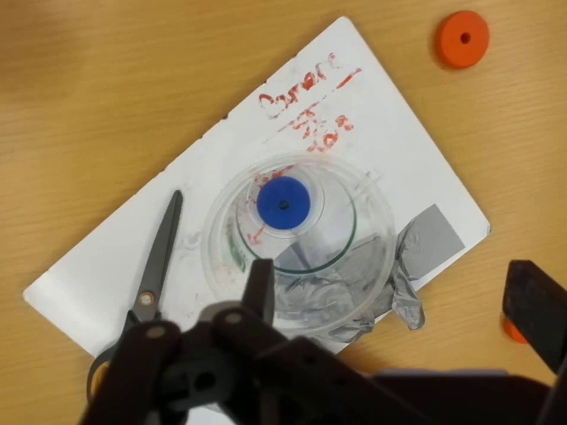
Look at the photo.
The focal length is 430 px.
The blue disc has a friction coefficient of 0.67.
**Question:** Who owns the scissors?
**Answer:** The photo can't tell.

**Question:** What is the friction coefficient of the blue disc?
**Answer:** 0.67

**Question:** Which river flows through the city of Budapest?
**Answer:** The Danube flows through Budapest.

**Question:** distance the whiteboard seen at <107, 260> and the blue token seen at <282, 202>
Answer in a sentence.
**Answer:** I get 13.2 cm.

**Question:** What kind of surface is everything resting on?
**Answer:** A wood-look tabletop

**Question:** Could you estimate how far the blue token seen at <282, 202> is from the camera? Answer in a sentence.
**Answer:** It's 30.6 cm away.

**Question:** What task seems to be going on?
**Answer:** Possibly picking and placing small discs

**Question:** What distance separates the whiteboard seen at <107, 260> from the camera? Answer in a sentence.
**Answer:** The camera is 31.8 cm from the whiteboard seen at <107, 260>.

